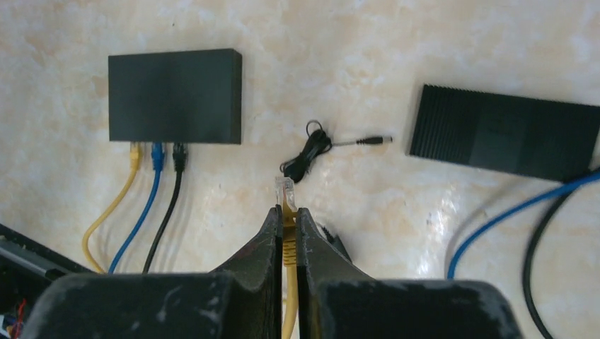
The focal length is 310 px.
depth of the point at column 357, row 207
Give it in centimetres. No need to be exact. Roughly 32 cm from the viewpoint.
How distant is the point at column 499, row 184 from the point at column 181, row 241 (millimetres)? About 353 mm apart.
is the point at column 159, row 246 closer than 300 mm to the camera Nope
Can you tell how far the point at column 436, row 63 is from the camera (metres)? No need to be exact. 0.29 m, roughly.
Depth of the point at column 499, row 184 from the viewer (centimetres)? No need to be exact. It's about 29 cm away.
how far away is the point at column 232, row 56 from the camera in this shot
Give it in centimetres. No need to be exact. It's 31 cm away.
